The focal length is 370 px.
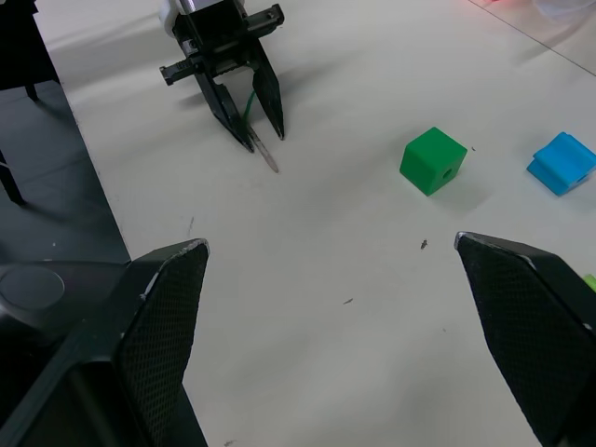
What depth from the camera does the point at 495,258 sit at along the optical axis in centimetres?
8.4

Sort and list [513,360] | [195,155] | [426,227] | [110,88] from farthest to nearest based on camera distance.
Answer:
[110,88]
[195,155]
[426,227]
[513,360]

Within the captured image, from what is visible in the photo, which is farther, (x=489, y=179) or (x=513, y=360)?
(x=489, y=179)

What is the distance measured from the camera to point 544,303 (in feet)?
0.22

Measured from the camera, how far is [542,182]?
0.25 m

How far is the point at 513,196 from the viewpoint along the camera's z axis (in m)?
0.25

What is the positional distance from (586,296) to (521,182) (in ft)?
0.73

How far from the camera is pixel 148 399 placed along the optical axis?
0.06 meters

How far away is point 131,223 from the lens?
251 mm

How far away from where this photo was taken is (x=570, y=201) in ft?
0.80

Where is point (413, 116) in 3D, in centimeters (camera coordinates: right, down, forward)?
(9.6, -8.4, 29.5)

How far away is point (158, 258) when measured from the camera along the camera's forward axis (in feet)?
0.25

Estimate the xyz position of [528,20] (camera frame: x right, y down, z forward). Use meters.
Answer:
(0.242, -0.208, 0.374)

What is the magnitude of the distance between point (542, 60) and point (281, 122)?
25.8cm

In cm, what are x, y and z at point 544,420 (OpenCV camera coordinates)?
(4.7, 3.8, 6.8)

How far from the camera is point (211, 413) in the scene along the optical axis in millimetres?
185

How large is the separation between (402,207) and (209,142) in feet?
0.51

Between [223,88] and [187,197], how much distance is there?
0.296 feet

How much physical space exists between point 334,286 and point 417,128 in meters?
0.15

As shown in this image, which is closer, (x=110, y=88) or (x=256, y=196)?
(x=256, y=196)

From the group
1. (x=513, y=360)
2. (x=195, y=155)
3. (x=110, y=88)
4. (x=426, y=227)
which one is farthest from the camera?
(x=110, y=88)
